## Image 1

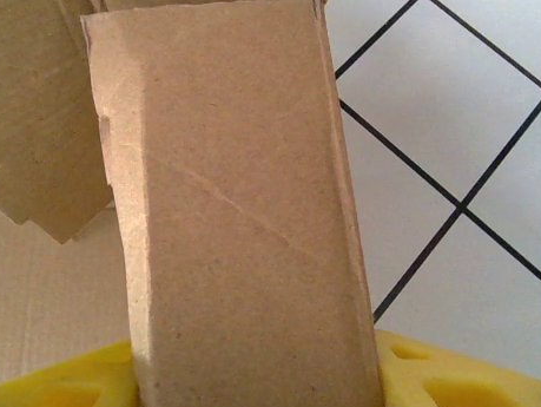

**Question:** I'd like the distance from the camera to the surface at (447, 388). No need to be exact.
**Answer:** 72 millimeters

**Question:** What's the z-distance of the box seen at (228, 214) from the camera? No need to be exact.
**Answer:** 75 millimeters

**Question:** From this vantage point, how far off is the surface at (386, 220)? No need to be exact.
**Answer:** 247 millimeters

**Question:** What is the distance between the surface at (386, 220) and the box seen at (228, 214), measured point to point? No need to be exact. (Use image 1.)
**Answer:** 185 millimeters

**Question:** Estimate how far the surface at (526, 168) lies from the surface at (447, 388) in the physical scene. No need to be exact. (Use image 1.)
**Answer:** 233 millimeters

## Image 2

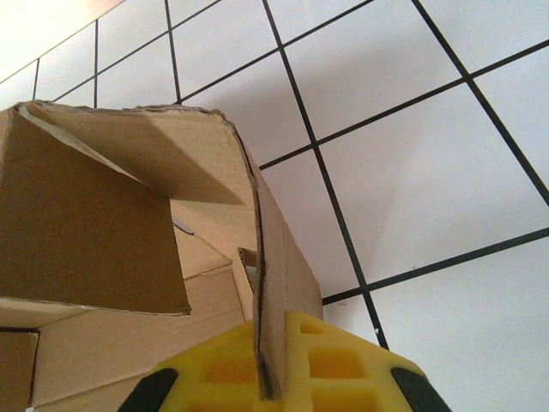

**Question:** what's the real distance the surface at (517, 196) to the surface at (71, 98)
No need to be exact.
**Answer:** 419 millimeters

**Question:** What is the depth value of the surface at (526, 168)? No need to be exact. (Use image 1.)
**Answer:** 267 millimeters

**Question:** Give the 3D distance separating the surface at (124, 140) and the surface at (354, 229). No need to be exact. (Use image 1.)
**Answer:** 41 millimeters

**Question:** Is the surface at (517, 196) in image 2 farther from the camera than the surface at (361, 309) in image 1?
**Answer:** Yes

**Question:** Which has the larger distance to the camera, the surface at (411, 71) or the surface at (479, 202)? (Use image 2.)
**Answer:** The surface at (411, 71)

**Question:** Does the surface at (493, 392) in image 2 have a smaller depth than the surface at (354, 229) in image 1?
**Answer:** No

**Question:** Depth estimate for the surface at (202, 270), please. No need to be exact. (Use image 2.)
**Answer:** 215 millimeters

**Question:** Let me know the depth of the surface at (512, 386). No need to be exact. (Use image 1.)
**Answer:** 69 millimeters

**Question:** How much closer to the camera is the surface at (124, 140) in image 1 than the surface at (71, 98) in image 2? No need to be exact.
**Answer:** 295 millimeters

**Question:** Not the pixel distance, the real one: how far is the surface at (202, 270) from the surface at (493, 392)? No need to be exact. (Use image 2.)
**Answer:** 163 millimeters

